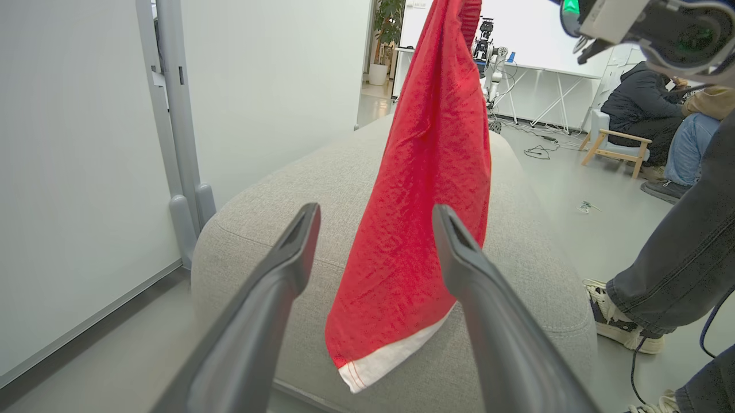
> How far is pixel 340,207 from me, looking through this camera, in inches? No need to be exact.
Roughly 16 inches.
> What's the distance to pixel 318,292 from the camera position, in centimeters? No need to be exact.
Depth: 33 centimeters.
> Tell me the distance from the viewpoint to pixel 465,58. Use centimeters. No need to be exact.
20 centimeters or so.
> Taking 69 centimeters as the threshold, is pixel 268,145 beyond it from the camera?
Yes
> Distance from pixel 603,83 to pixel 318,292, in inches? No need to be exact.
Looks like 161 inches.
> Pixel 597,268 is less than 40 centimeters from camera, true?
No
